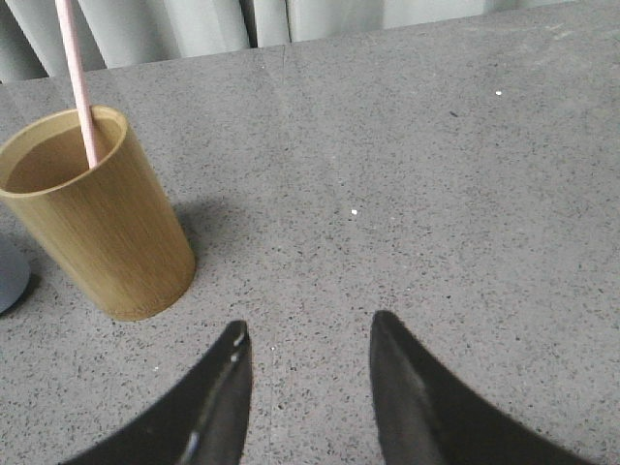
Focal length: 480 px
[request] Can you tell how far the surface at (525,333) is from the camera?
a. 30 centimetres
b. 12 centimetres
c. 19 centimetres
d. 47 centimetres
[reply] a
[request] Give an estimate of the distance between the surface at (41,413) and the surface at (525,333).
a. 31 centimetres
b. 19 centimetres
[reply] a
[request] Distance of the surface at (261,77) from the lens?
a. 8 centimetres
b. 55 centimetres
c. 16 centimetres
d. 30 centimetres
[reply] b
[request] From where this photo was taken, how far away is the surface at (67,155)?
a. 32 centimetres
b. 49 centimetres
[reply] a
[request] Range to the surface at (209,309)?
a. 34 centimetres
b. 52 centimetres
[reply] a
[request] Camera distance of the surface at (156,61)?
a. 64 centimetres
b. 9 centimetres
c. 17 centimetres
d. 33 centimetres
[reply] a
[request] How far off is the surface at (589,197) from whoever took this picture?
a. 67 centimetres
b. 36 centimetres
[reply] b
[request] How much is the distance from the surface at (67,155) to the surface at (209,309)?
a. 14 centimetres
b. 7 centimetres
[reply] a
